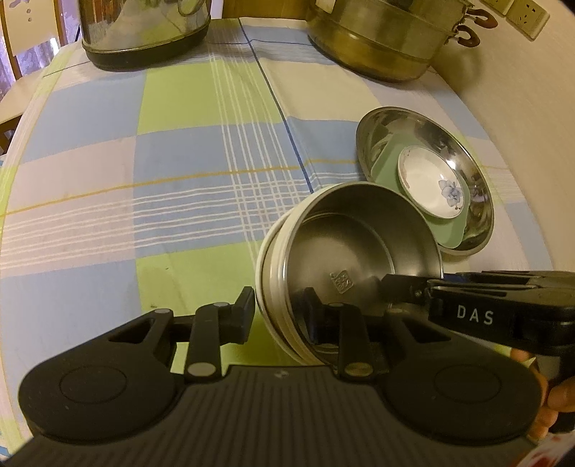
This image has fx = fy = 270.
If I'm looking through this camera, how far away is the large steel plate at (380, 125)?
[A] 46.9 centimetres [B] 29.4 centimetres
B
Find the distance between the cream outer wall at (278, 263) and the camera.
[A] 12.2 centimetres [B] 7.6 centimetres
A
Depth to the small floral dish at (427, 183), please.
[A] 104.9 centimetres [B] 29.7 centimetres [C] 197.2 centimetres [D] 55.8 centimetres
B
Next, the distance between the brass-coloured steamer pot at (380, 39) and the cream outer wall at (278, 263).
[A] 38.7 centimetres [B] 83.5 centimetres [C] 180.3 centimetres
A
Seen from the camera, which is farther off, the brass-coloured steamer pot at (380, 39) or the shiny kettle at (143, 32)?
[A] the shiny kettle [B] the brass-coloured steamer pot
B
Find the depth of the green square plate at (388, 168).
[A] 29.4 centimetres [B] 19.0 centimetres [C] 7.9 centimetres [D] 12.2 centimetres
A
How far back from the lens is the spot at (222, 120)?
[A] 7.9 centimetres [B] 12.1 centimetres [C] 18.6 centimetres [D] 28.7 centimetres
D
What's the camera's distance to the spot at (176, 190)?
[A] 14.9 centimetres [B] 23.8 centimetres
B
